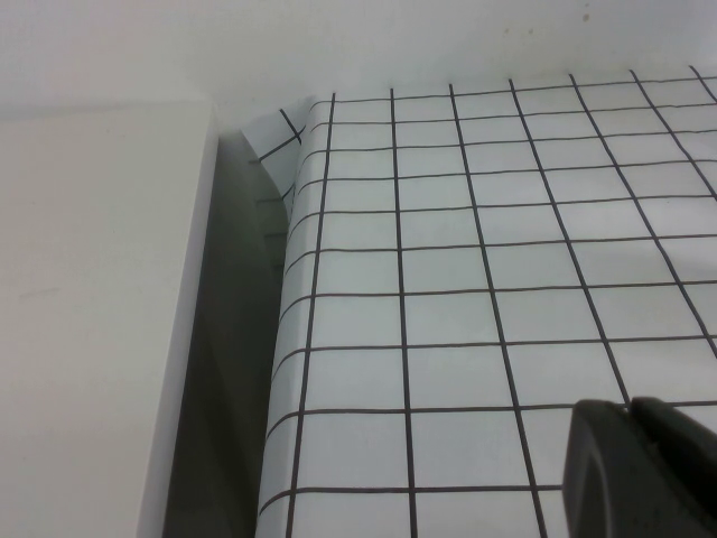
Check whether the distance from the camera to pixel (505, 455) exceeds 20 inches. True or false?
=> false
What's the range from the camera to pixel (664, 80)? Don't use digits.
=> twenty-one inches
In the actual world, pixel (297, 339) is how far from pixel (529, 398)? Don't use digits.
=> five inches
